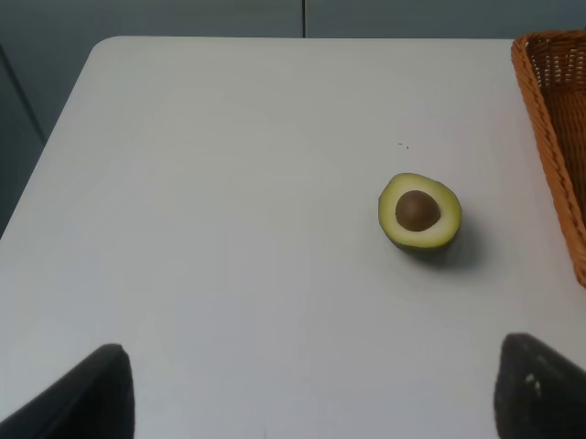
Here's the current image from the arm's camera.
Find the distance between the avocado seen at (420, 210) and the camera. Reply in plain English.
The depth is 41.0 cm.
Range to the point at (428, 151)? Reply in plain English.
52.4 cm or so.
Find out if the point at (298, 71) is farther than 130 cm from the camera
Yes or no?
No.
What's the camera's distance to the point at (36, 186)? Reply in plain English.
Around 49.2 cm.
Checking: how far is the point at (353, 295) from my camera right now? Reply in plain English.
42.2 cm.
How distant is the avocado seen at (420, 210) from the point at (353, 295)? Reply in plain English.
I get 8.1 cm.
